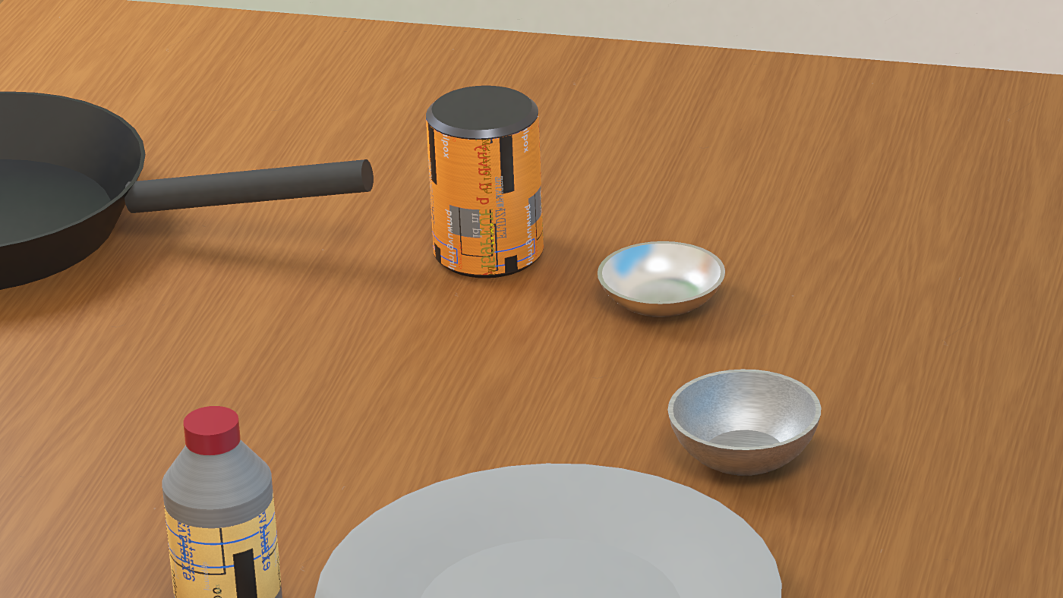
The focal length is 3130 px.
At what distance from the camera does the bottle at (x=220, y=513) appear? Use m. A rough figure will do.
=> 1.7
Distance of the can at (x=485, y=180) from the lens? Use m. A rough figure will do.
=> 2.0
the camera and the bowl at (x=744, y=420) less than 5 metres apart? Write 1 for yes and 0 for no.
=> 1
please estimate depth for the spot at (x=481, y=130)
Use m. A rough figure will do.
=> 2.0
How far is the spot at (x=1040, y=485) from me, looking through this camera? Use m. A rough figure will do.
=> 1.8
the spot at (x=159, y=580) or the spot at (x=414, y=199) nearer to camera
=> spot at (x=159, y=580)
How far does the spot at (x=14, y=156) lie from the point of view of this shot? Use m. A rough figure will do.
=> 2.2
